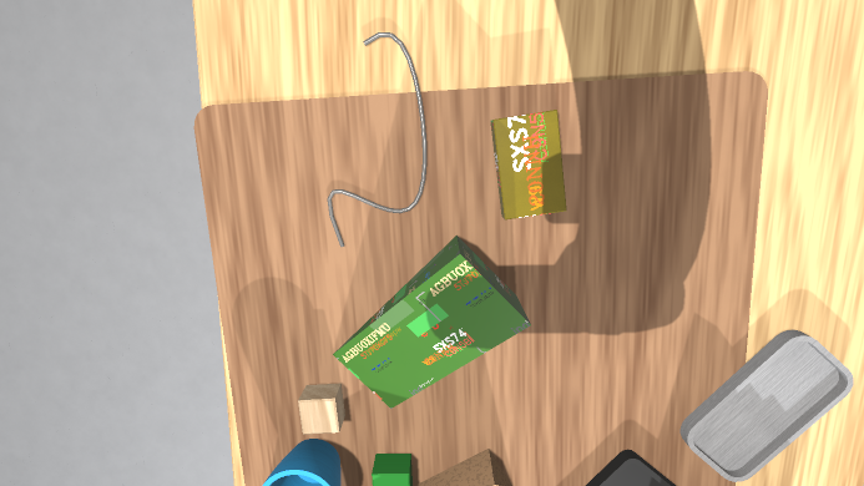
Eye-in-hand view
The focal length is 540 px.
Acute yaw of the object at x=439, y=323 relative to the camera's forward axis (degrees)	41
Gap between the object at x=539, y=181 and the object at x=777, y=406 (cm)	20
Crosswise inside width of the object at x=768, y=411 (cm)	6
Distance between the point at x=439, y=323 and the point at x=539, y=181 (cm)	13
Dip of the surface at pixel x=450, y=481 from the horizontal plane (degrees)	90
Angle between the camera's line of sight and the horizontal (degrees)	79
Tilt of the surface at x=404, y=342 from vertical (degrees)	63
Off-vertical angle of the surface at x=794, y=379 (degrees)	90
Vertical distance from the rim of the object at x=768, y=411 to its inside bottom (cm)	1
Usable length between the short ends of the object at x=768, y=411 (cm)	12
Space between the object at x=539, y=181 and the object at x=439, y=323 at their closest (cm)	4
